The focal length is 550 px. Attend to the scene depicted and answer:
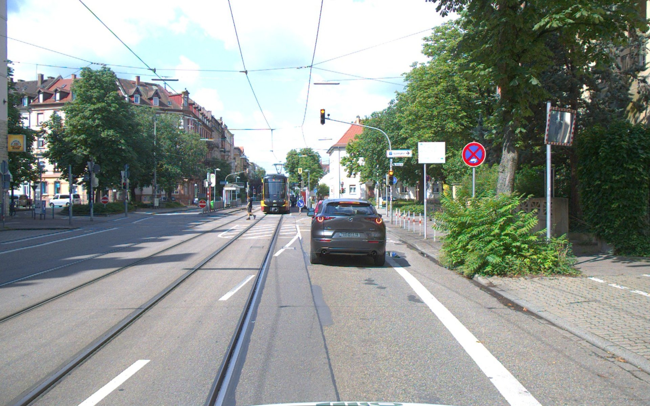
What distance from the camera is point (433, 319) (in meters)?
7.18

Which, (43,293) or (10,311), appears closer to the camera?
(10,311)

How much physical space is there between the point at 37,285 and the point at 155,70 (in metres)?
10.3

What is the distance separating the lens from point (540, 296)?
9.08 meters

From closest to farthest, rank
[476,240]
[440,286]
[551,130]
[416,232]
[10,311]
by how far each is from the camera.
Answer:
1. [10,311]
2. [440,286]
3. [551,130]
4. [476,240]
5. [416,232]

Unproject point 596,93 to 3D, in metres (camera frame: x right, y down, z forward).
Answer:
(8.87, -3.39, 18.25)

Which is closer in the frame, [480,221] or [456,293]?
[456,293]

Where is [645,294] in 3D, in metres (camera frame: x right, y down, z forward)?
(5.01, 1.44, 8.69)

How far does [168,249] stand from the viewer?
16.4m

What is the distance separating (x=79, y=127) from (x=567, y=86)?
144 feet

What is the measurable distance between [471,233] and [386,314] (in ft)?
18.1

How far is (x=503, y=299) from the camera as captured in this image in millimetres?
9253

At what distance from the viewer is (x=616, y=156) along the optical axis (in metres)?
13.4

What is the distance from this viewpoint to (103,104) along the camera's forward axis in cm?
5056

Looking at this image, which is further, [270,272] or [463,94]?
[463,94]

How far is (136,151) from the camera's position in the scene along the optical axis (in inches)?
2332

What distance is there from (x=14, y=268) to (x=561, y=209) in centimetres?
1512

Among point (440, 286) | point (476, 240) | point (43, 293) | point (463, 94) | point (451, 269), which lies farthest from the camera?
point (463, 94)

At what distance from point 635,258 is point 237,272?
30.4 feet

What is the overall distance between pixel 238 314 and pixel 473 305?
3568 millimetres

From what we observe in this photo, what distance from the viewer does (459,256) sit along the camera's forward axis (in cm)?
1255

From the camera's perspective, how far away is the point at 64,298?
8.42m

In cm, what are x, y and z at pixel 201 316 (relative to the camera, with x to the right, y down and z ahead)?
(-166, 143, 706)
